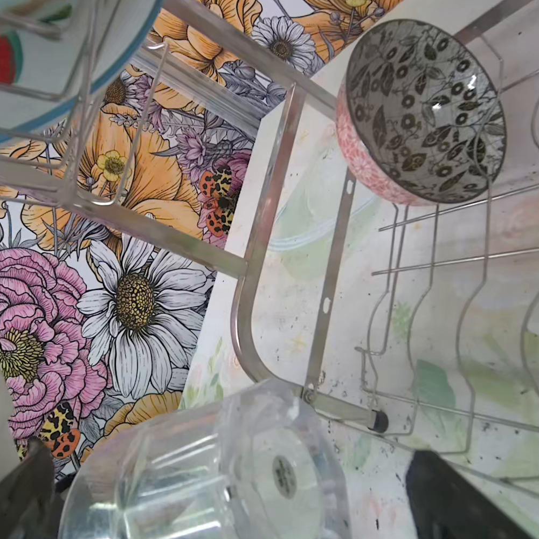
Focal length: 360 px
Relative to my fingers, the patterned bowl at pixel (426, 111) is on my right.
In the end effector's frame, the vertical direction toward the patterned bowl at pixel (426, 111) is up.
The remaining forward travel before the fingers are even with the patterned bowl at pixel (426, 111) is 22.7 centimeters.
